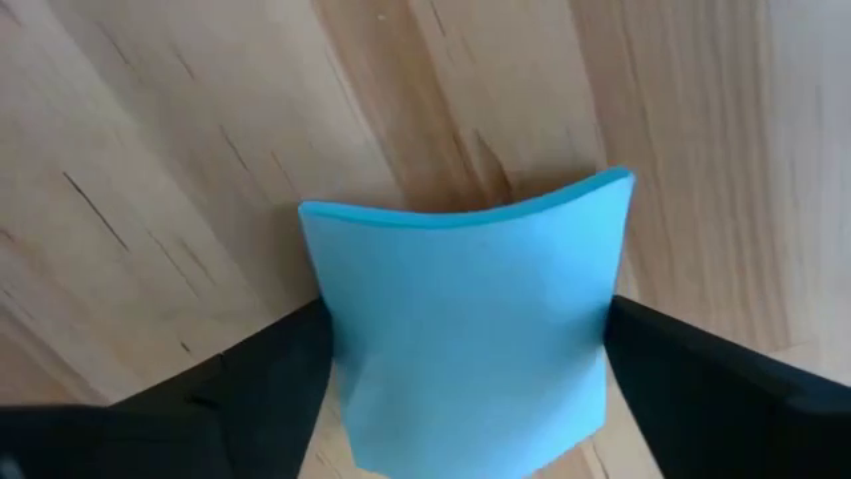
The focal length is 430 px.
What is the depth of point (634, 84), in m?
0.08
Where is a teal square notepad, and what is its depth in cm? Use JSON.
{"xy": [466, 266], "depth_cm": 8.0}
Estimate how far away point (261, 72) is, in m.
0.08
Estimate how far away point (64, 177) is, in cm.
8.5
